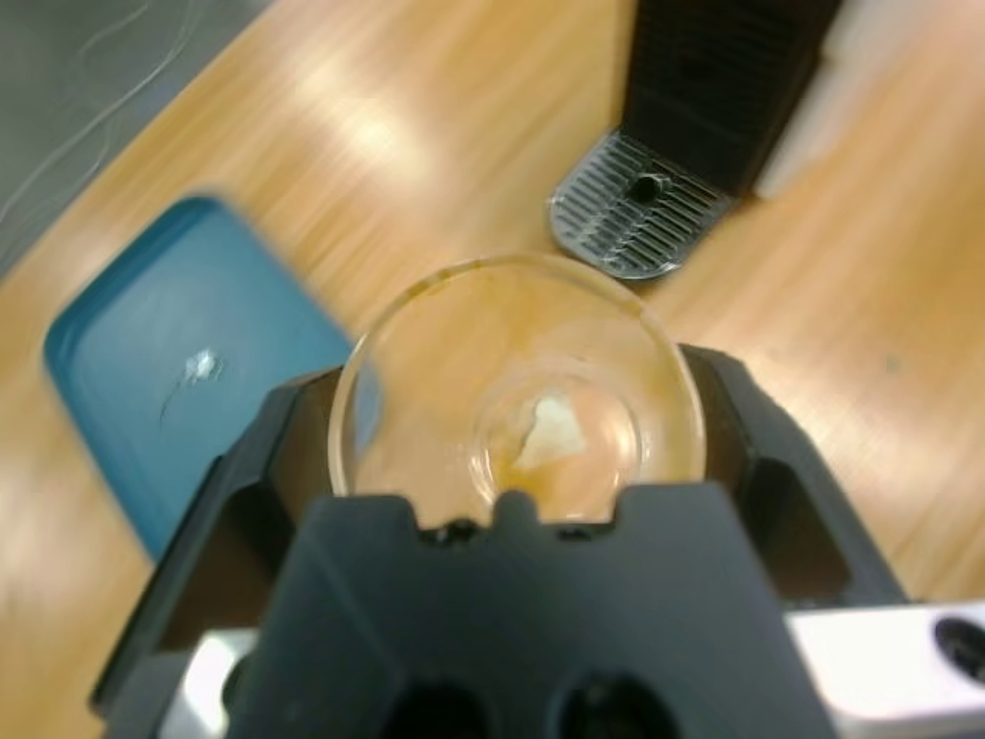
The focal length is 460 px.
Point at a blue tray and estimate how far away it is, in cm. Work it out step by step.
Pixel: (170, 350)
Endpoints: (91, 453), (280, 265)
Apparent size = sqrt((280 - 91)^2 + (453 - 265)^2) = 267 px
Real size ≈ 17.2 cm
Distance = focal length * real size / apparent size = 460 * 17.2 / 267 = 29.6 cm
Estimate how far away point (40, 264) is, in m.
0.35
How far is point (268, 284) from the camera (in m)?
0.31
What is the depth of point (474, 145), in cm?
30.8
